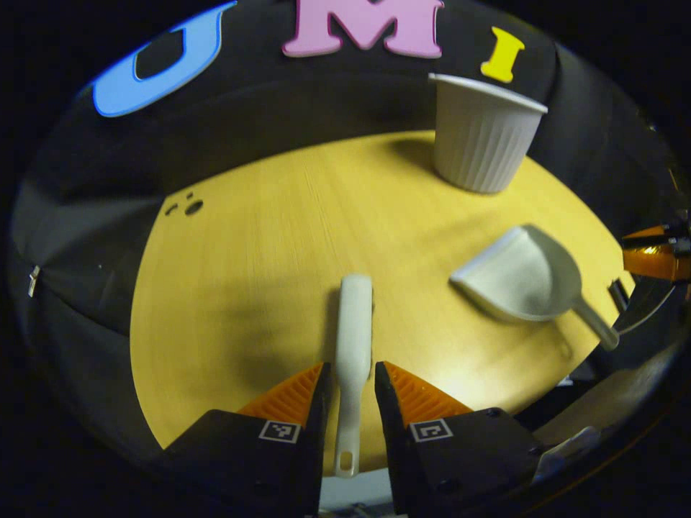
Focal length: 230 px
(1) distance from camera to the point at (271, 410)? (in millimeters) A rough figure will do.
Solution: Roughly 79 mm.
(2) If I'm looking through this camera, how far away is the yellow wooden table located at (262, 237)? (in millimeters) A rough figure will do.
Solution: Roughly 376 mm.
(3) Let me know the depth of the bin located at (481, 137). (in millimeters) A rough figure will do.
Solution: Roughly 261 mm.
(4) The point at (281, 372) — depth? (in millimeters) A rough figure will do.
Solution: Roughly 245 mm.
